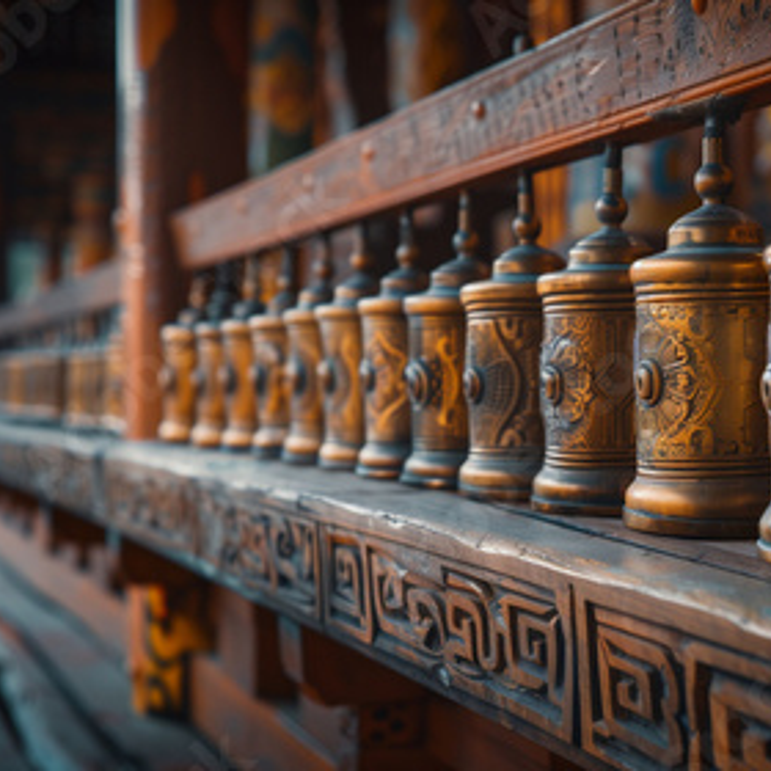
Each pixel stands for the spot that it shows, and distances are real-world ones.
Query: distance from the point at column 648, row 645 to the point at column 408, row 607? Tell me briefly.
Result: 1.1 ft or so.
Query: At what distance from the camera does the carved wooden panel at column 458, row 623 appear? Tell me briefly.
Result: I'd estimate 5.8 ft.
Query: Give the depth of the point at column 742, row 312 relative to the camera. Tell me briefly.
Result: Depth: 5.5 ft.
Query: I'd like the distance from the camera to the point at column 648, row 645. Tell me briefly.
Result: About 5.1 ft.
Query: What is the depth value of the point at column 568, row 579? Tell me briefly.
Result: Maybe 5.3 ft.
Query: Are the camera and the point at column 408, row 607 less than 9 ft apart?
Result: yes
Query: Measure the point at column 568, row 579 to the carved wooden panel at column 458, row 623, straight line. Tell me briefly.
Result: It comes to 0.6 ft.
